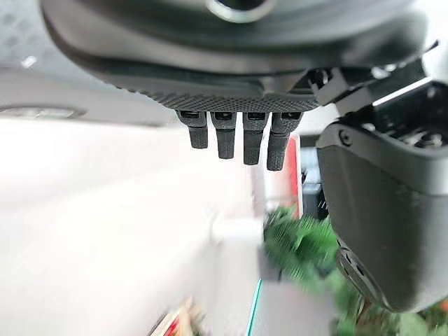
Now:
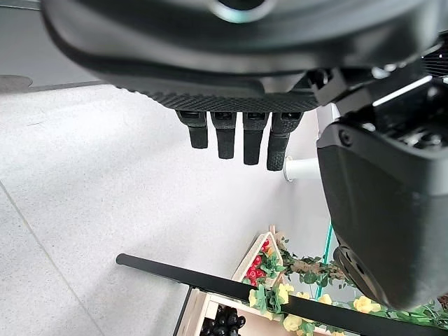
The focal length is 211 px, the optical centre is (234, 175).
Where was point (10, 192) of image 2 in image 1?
out of view
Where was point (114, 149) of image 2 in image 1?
out of view
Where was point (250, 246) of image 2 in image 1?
[154, 329]
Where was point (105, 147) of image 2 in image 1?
out of view
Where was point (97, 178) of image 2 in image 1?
out of view
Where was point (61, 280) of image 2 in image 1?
out of view
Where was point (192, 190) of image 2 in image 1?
[77, 257]
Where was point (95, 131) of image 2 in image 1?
out of view
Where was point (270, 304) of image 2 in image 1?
out of view
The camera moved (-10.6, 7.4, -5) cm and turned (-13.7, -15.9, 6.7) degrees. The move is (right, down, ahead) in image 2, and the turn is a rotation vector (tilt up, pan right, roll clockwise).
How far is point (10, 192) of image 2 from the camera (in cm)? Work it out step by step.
In image 1: out of view, so can't triangulate
Estimated depth ~ 46.9 cm
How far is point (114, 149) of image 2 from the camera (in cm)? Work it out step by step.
In image 1: out of view, so can't triangulate
Estimated depth ~ 68.1 cm
